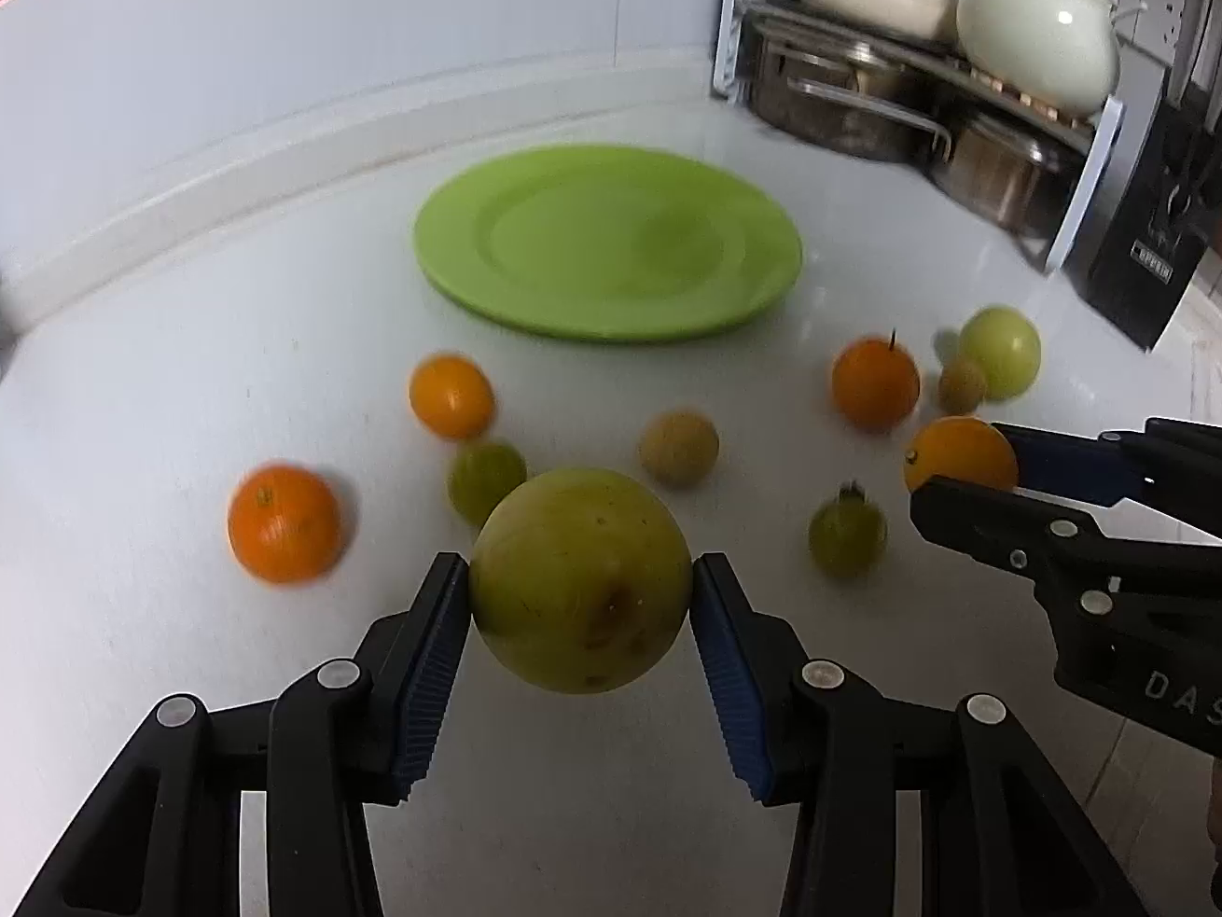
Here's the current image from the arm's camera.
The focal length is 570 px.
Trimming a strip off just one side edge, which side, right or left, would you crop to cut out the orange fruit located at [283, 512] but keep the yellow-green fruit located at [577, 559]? left
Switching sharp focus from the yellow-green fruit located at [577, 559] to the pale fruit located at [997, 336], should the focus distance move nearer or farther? farther
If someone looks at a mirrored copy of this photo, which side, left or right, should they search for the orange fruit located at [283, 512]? right
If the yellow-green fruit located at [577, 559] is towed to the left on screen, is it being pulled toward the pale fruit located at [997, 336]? no
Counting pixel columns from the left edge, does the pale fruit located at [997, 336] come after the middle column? yes
